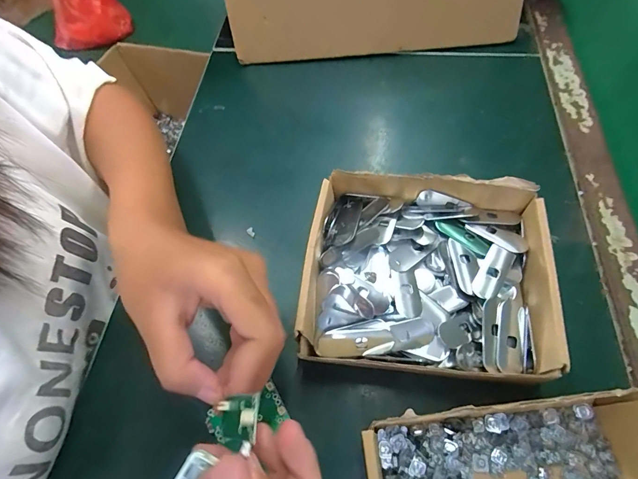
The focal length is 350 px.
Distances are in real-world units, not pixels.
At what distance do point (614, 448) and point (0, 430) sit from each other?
36.5cm

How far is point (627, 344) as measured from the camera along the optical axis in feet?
0.801

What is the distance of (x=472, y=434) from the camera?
22.3 cm

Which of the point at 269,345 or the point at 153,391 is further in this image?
the point at 153,391

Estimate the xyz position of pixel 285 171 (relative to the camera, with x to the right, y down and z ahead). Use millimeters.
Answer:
(-32, -66, 345)

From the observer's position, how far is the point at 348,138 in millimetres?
374

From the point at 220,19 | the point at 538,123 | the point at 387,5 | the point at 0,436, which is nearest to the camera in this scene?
the point at 0,436

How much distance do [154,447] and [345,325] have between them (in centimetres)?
20.1

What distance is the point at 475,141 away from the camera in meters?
0.373

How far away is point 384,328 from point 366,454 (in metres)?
0.075

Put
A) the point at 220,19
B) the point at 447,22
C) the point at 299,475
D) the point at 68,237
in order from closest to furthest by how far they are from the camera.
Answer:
the point at 299,475, the point at 68,237, the point at 447,22, the point at 220,19

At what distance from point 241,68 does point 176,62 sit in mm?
884

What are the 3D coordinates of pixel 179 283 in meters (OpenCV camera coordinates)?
(-0.070, 0.022, 0.184)

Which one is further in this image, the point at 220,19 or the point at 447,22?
the point at 220,19

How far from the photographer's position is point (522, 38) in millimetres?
416

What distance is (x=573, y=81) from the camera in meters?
0.375

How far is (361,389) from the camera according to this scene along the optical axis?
0.259 meters

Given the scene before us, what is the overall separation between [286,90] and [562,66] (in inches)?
12.46

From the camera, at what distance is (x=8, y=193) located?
22.7cm

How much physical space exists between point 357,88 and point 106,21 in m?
1.818

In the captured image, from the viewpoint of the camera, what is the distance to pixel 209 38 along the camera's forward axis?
1811 millimetres

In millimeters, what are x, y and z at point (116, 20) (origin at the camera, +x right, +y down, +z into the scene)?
(-915, -996, 1674)

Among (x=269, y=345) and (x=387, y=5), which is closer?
(x=269, y=345)
